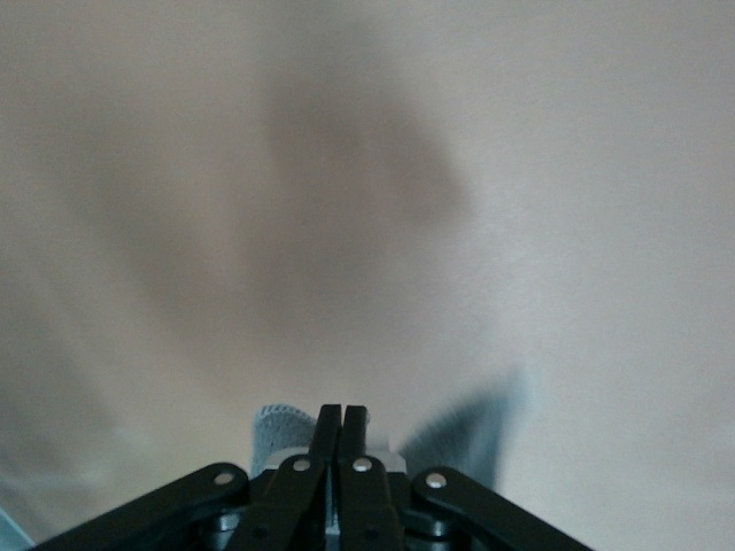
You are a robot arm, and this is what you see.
Work out how far point x=78, y=63 is from the camera's viewpoint. (in centimetres) Number only.
Answer: 35.8
What's the range from the camera to the towel at x=281, y=423, in centimetres? Number only.
Answer: 15.4
Depth check: which is nearer the camera, point x=667, y=278 or point x=629, y=392?
Answer: point x=667, y=278
